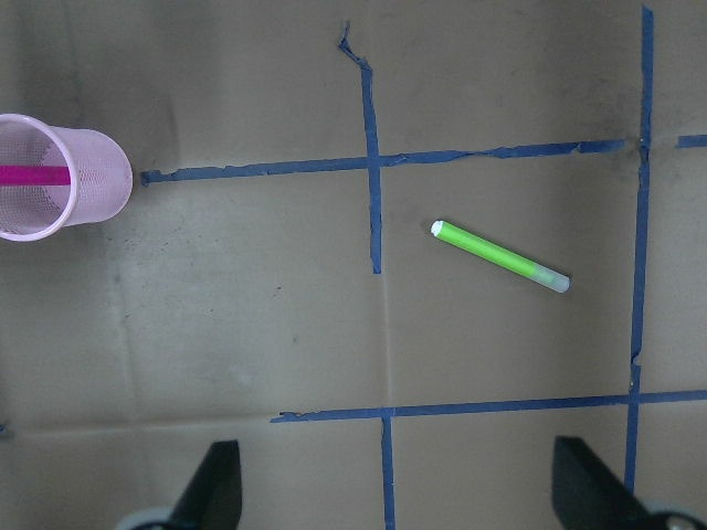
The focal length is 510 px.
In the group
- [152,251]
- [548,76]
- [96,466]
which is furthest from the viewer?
[96,466]

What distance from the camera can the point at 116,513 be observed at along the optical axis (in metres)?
0.52

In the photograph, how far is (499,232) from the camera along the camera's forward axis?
1.514ft

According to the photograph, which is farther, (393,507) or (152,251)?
(393,507)

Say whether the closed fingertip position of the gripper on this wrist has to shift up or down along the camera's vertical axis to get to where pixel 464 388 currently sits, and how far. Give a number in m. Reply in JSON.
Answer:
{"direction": "down", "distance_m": 0.061}

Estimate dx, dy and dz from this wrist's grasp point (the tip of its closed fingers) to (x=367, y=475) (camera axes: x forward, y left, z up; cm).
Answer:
(34.9, 0.4, -15.3)

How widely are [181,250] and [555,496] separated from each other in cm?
39.9

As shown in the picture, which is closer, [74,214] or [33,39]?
[74,214]

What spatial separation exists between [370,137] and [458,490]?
35.6 centimetres

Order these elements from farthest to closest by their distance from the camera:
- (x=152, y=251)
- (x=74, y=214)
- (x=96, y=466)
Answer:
(x=96, y=466), (x=152, y=251), (x=74, y=214)

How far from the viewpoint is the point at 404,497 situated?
1.682ft

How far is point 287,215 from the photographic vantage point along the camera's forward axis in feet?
1.51

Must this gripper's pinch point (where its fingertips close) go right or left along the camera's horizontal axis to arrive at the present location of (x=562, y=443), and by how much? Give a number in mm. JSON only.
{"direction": "right", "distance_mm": 44}

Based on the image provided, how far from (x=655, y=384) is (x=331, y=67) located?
421 millimetres

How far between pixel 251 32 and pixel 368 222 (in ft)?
0.62

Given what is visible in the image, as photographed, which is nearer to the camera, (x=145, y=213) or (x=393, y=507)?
(x=145, y=213)

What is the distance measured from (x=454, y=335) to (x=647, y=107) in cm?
26.1

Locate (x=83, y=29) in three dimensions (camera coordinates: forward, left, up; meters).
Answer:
(0.435, 0.237, 0.199)

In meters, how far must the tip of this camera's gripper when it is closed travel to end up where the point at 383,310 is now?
0.32

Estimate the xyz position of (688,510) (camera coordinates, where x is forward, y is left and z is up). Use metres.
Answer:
(0.512, -0.332, -0.252)

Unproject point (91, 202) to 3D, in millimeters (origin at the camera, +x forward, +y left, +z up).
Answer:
(392, 207, 45)

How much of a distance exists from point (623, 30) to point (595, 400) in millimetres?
335

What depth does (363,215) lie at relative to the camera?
46.1 cm

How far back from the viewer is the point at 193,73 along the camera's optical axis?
44.0cm

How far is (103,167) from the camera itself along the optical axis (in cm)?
40.5

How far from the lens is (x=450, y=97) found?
0.44 meters

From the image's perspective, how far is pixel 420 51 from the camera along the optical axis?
1.424ft
